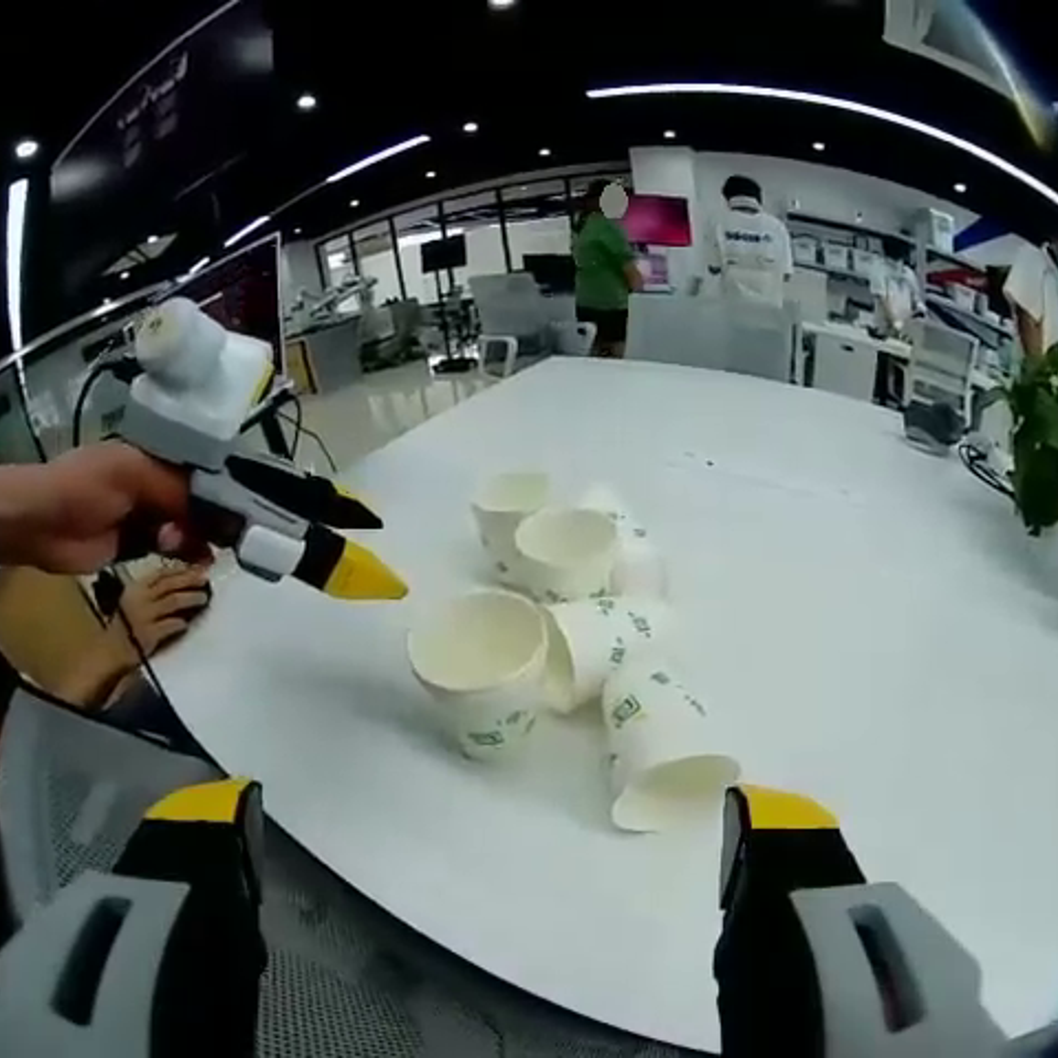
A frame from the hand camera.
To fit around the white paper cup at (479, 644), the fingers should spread 2.4 in.
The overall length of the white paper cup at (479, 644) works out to 3.8 in.
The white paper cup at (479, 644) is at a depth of 10.2 in.
